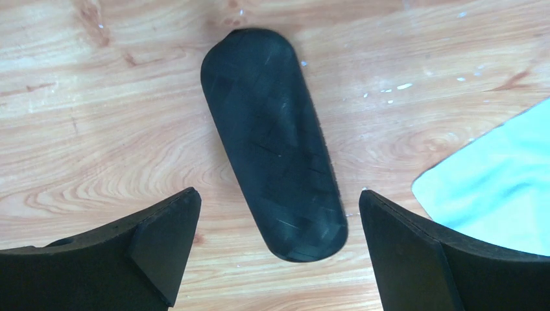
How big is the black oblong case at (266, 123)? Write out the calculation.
Real size ≈ 15.8 cm
Endpoints: (234, 30), (315, 261)
Apparent size = √((315 - 234)² + (261 - 30)²) = 245 px
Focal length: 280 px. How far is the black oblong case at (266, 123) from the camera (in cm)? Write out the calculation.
Distance from the camera = focal length · real size / apparent size = 280 · 15.8 / 245 = 18.1 cm
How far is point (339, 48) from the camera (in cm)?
18.3
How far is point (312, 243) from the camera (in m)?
0.187
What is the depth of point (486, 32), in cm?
17.9
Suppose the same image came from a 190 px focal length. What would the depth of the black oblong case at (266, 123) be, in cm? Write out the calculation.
Distance from the camera = focal length · real size / apparent size = 190 · 15.8 / 245 = 12.3 cm
